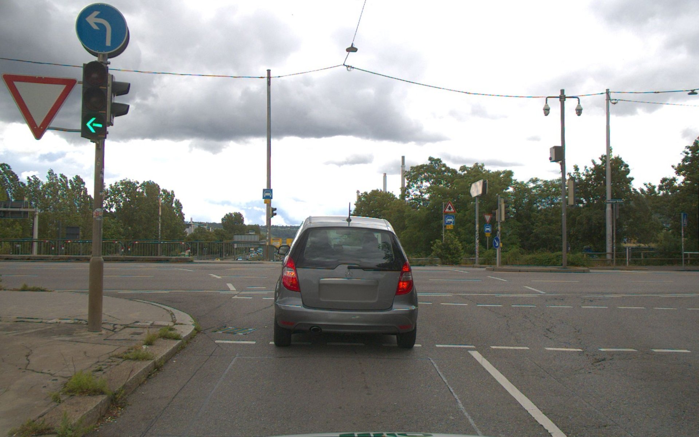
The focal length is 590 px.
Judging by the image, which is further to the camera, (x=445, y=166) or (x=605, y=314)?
(x=445, y=166)

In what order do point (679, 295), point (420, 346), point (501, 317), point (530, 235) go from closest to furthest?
1. point (420, 346)
2. point (501, 317)
3. point (679, 295)
4. point (530, 235)

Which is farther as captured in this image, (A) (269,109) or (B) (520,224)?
(B) (520,224)

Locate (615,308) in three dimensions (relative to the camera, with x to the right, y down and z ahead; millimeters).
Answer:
(5022, 1716, 11352)

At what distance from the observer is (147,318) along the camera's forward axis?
27.1 ft

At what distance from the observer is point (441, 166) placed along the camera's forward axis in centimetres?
6731

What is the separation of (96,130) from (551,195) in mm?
47759

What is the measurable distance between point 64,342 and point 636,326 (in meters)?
8.19

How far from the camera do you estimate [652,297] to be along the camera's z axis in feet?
43.3

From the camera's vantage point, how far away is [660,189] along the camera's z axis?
146ft

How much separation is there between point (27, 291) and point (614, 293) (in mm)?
12551

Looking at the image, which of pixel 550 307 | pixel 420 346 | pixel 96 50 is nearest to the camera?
pixel 420 346

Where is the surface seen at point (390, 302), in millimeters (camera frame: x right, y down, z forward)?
(389, 928, 6543)

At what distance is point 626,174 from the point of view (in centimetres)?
4174

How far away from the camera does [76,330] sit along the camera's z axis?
24.0 feet

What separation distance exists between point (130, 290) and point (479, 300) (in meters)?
7.36

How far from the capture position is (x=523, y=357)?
6978mm

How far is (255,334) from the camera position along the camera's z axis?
791cm

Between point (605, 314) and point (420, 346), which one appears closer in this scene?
point (420, 346)

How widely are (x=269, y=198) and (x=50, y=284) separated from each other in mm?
21985

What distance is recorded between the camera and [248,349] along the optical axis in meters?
7.00

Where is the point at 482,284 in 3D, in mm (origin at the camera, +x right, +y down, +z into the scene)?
(3353, 1740, 15524)

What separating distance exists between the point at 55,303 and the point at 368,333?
590 centimetres
